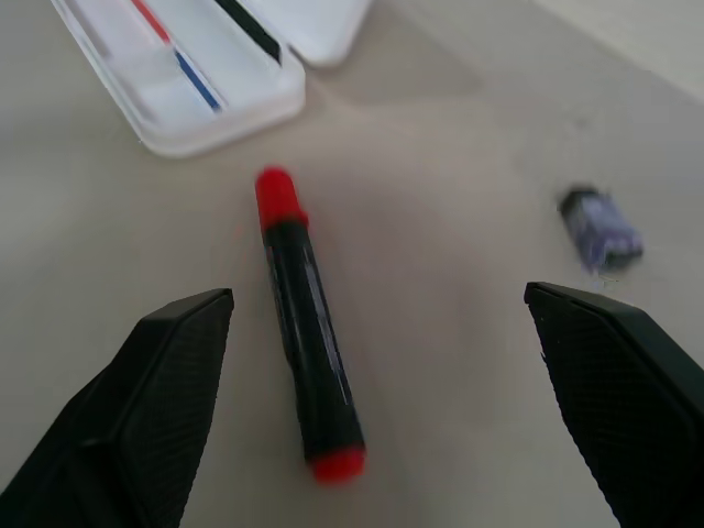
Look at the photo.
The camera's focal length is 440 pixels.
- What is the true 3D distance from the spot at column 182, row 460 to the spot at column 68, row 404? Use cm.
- It's about 2.0 centimetres.
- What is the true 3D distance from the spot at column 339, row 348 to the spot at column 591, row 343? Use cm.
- It's about 9.6 centimetres.
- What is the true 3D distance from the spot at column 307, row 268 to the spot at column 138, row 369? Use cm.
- It's about 10.3 centimetres.
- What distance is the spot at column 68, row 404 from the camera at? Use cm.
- The camera is 6.0 centimetres from the spot at column 68, row 404.
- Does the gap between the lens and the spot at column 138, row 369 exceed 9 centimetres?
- No.
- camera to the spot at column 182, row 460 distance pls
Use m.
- About 0.070 metres.
